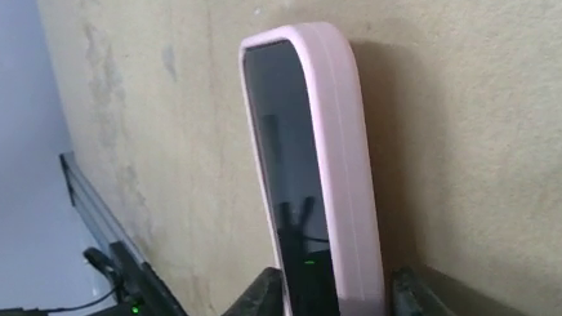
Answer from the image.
Work out how far the pink-cased phone @ (343,196) is from the camera's viewpoint.
1. 231 mm
2. 128 mm
2.
how far is the pink case @ (324,50) in front of gripper along the direction its pointing
1. 24 mm
2. 78 mm
3. 36 mm
4. 53 mm
1.
hand lined up w/ the pink-cased phone @ (343,196) to within 50 mm?
1. Yes
2. No
1.
Sideways, where's the pink case @ (324,50) compared to the fingertips? A rough figure will do.
3 mm left
